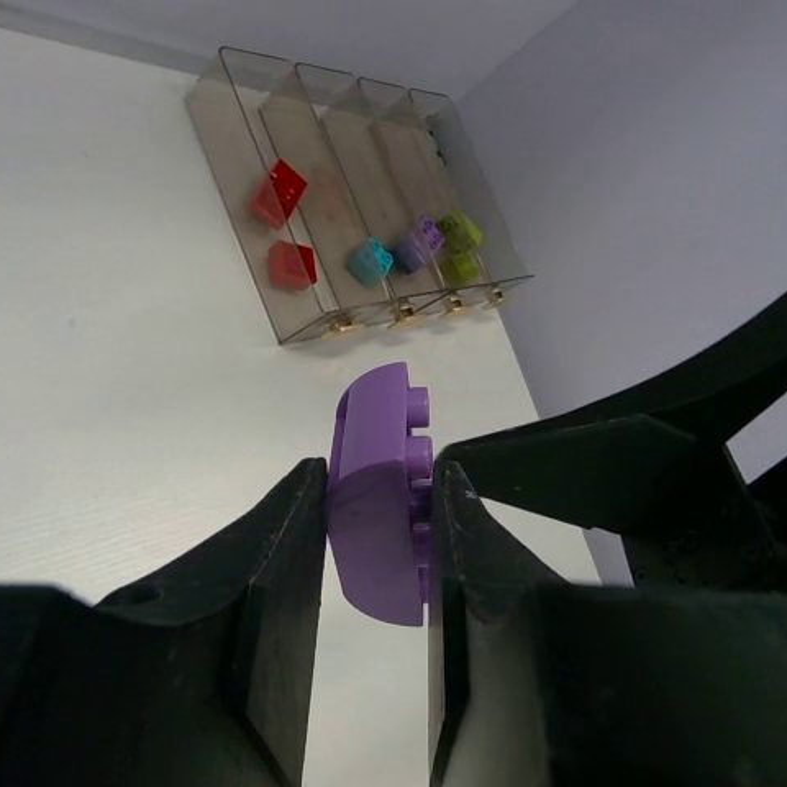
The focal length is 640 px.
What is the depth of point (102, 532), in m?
0.369
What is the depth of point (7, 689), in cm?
3.3
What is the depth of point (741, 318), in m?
0.632
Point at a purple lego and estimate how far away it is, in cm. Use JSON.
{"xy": [376, 500], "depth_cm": 13.0}
